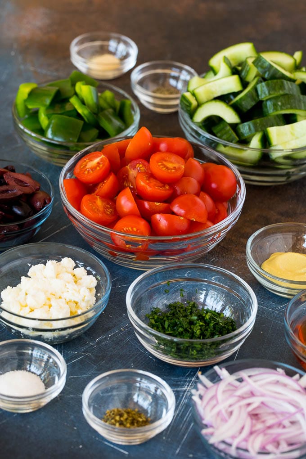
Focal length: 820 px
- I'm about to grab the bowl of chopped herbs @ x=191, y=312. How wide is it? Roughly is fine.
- 10 cm
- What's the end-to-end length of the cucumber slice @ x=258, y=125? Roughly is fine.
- 5 cm
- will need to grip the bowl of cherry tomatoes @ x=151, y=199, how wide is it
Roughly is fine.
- 16 cm
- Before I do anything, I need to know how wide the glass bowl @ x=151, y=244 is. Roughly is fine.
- 14 cm
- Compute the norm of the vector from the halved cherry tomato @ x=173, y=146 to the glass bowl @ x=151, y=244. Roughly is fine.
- 10 cm
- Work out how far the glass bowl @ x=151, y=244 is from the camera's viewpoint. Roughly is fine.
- 69 cm
